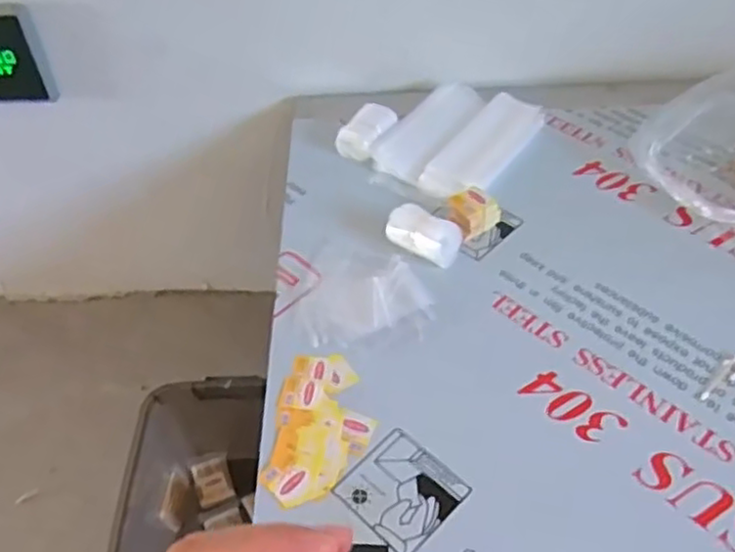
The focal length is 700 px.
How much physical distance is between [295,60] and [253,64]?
6.3 centimetres

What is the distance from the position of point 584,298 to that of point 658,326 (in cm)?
7.8

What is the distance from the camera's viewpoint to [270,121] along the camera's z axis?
1.108 m

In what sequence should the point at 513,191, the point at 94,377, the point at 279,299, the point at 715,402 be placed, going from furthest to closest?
1. the point at 94,377
2. the point at 513,191
3. the point at 279,299
4. the point at 715,402

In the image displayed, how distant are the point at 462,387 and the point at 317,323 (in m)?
0.169

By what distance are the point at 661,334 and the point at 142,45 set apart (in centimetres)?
81.1

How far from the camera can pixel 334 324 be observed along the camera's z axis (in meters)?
0.753

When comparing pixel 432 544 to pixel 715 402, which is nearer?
pixel 432 544

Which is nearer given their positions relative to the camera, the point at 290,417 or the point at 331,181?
the point at 290,417

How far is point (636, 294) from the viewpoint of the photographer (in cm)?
77.9

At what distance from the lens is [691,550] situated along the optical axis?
59.7 centimetres

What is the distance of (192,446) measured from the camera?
1172 millimetres

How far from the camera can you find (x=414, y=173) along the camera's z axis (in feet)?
2.943

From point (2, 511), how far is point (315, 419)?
2.283ft

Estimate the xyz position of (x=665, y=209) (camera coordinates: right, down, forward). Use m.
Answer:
(0.356, -0.079, 0.855)

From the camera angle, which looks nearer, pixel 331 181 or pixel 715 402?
pixel 715 402

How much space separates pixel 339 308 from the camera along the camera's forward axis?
0.764 m

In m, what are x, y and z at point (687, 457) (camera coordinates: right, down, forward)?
(0.291, 0.165, 0.650)

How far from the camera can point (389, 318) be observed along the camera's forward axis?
0.755 metres

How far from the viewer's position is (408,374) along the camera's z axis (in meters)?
0.716

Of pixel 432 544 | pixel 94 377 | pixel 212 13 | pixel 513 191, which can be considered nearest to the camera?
pixel 432 544

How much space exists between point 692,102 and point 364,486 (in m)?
0.611

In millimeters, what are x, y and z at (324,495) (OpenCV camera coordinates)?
(-40, 200, 636)
